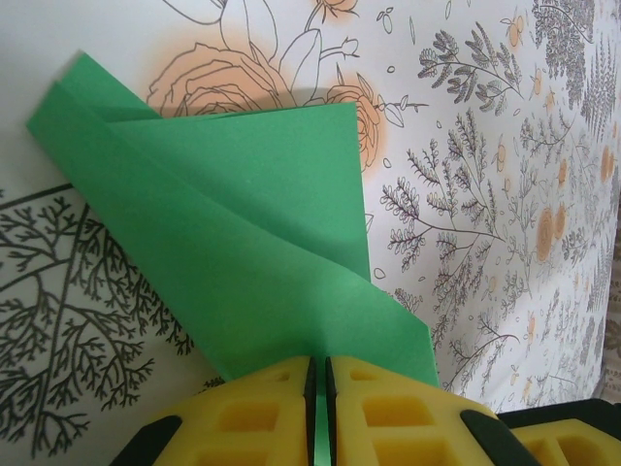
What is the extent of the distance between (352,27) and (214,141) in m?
0.058

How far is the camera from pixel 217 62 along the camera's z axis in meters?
0.079

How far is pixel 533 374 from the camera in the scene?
0.283 m

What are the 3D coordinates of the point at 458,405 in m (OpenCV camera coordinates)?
(0.025, 0.030, 0.065)

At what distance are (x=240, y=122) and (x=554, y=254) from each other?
0.296 metres

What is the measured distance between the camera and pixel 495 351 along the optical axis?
219mm

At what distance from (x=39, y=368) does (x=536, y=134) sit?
0.264 m

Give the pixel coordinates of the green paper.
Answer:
(262, 223)

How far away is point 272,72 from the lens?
0.089m

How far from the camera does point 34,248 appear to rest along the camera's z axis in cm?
6.0

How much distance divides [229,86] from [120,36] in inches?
0.89

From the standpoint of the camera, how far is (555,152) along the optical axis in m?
0.266

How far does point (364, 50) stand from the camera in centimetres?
11.2

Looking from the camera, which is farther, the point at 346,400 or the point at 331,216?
the point at 331,216

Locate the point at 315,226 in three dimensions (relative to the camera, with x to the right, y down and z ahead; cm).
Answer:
(0.1, -0.2, 10.2)

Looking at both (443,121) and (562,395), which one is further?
(562,395)

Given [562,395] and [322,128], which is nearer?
[322,128]

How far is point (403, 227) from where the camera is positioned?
0.136m
